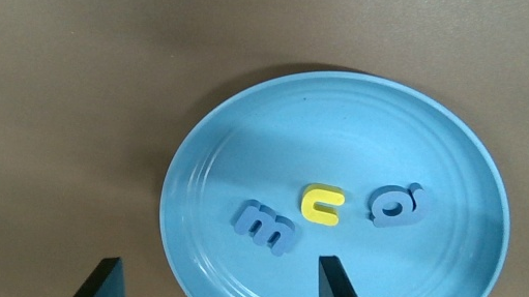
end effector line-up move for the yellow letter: Right by 0.06 m, then up by 0.00 m
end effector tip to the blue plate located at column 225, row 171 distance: 0.09 m
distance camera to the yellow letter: 0.24 m
